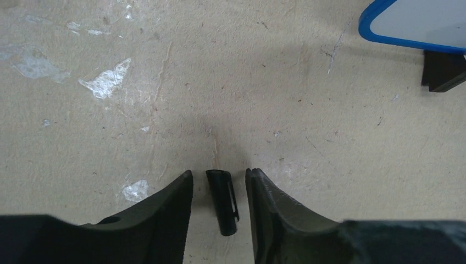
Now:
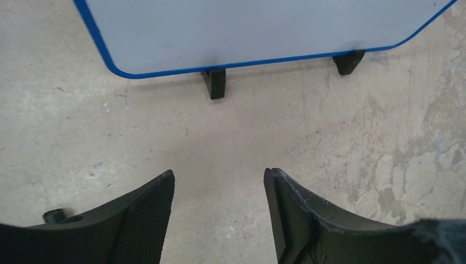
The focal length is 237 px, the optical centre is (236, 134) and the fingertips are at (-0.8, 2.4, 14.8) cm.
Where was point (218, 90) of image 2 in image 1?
[453, 83]
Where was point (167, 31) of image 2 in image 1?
out of view
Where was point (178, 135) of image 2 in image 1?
[370, 122]
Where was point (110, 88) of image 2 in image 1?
[318, 40]
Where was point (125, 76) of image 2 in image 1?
[363, 33]
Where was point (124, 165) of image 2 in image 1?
[303, 141]
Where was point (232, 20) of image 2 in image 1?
out of view
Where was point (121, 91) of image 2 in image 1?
[329, 47]
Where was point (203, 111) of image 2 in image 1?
[406, 101]
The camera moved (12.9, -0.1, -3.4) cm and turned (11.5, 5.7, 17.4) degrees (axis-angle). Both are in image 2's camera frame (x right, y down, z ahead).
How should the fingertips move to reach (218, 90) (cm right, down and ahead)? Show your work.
In image 1: (453, 83)
Lens distortion: small
Corrected for the turn = (453, 83) rotated by (-11.5, -5.7, -17.4) degrees = (390, 81)
Shift in x = 390 - 218 = 172 px
Pixels from centre = 390 - 236 = 154 px
Depth = (focal length × move right - pixels from centre × move ahead) / shift = (237 × 12.9 - 154 × (-3.4)) / 172 = (3057.3 - (-523.6)) / 172 = 3580.9 / 172 = 20.8 cm
Right of the camera = (x - centre x) × depth / focal length = (218 - 236) × 20.8 / 237 = -1.6 cm
Down from the camera = (y - centre y) × depth / focal length = (90 - 134) × 20.8 / 237 = -3.9 cm
Offset = (right, down, depth) - fingertips = (-1.6, -3.9, 20.8) - (-0.8, 2.4, 14.8) = (-0.8, -6.3, 6.0) cm
Between the fingers? no
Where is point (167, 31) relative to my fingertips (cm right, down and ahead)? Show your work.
In image 1: out of view, so can't triangulate
Depth ≈ 15.3 cm
Right of the camera = (x - centre x) × depth / focal length = (167 - 236) × 15.3 / 237 = -4.5 cm
Down from the camera = (y - centre y) × depth / focal length = (31 - 134) × 15.3 / 237 = -6.6 cm
Offset = (right, down, depth) - fingertips = (-4.5, -6.6, 15.3) - (-0.8, 2.4, 14.8) = (-3.7, -9.0, 0.5) cm
Between the fingers? no
